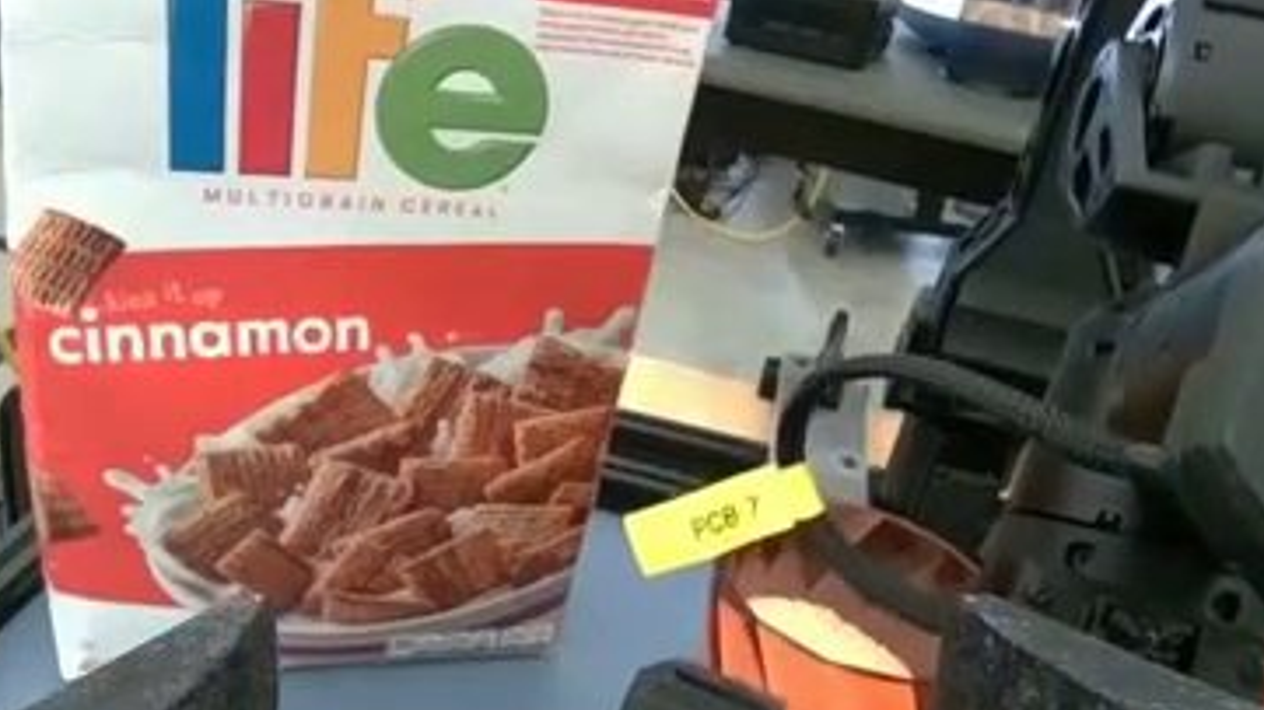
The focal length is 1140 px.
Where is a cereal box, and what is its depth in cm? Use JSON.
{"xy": [355, 22], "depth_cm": 30.2}
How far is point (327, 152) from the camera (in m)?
0.324
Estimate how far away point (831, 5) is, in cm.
84.8
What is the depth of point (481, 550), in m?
0.419
